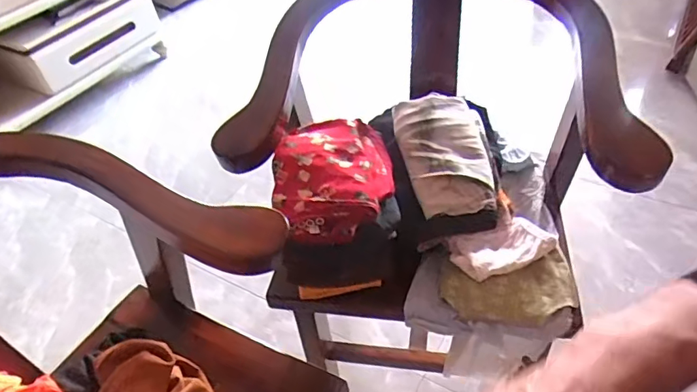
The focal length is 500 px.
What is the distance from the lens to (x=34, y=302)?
140.5cm

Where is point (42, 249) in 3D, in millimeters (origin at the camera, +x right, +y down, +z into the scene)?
(-945, 167, 1560)

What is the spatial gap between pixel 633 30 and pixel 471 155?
2022 mm

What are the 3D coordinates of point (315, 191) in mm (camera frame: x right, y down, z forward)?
(-47, -7, 726)

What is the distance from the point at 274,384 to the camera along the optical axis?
71.5 centimetres

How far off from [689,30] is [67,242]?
2308mm

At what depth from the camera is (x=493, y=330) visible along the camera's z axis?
73.8 cm

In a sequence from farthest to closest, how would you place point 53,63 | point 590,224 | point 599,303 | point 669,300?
point 53,63, point 590,224, point 599,303, point 669,300

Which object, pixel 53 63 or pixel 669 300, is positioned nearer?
pixel 669 300

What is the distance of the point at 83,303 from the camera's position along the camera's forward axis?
1.383m

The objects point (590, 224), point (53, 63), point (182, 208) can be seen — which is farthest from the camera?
point (53, 63)

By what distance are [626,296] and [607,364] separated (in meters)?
1.077

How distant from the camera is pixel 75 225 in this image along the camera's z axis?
1617mm

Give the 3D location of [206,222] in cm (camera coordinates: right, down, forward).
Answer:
(-16.8, 3.1, 59.6)

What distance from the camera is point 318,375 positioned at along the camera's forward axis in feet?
2.314

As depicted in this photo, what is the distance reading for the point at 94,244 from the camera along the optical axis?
5.068 ft

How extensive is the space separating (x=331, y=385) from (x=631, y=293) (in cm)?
91.4

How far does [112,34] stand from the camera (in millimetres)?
2110

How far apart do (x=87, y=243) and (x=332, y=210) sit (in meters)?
1.174

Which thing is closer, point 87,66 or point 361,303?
point 361,303

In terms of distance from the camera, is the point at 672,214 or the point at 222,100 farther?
the point at 222,100

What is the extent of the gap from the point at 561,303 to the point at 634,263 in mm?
720

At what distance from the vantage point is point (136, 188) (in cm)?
61.1
